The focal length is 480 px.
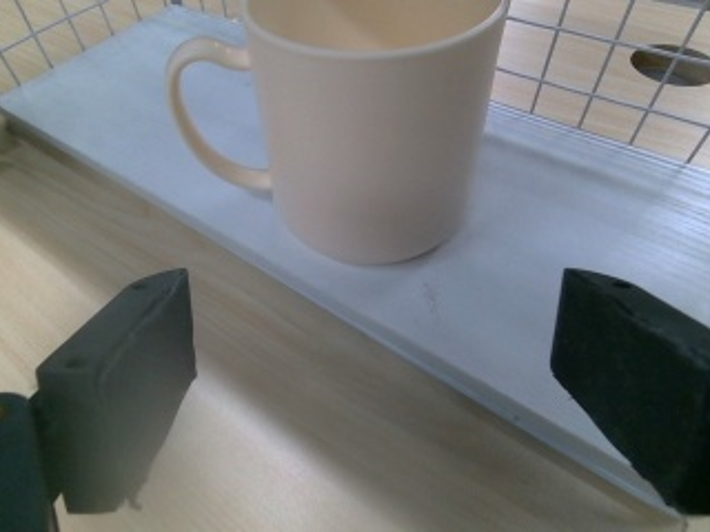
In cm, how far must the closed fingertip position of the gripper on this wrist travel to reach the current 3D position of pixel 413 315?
7.3

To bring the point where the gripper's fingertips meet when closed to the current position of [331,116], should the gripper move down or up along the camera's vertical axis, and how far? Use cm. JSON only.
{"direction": "up", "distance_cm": 5.0}

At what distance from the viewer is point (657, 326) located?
7.7 cm

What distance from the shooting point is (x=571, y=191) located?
0.22m

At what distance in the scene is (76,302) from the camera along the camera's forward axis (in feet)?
0.68

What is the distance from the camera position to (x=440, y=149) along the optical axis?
6.14 inches

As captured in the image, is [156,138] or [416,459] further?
[156,138]

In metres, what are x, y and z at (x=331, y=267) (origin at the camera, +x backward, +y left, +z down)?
(-0.197, 0.010, 0.000)

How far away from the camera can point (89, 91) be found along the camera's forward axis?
0.938 feet

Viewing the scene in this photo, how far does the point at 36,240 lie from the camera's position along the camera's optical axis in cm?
23.2

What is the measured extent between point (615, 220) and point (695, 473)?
160mm

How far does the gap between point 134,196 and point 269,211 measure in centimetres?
8.7

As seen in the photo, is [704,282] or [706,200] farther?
[706,200]

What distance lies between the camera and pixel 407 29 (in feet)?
0.60

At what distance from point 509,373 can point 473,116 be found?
8.7 cm

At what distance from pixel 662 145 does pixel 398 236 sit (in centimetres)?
17.7

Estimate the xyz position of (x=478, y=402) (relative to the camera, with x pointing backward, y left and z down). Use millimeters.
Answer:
(-175, -44, 49)

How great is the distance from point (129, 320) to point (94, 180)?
0.22 m

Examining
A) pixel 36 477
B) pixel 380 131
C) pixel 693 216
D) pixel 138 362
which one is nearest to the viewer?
pixel 36 477

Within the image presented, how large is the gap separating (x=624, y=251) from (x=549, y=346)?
5.9 centimetres

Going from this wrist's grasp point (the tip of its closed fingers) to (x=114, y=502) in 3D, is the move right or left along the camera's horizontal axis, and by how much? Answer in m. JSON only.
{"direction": "left", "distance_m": 0.038}

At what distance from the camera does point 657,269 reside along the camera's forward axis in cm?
19.4

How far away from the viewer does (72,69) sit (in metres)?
0.30

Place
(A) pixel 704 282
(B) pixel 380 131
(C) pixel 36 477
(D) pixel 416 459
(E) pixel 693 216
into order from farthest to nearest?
(E) pixel 693 216
(A) pixel 704 282
(D) pixel 416 459
(B) pixel 380 131
(C) pixel 36 477

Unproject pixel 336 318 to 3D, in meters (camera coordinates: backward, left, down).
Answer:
(-0.201, 0.008, 0.022)

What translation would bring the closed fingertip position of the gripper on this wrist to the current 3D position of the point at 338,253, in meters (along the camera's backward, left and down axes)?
(-0.081, 0.010, -0.011)

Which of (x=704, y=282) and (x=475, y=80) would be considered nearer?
(x=475, y=80)
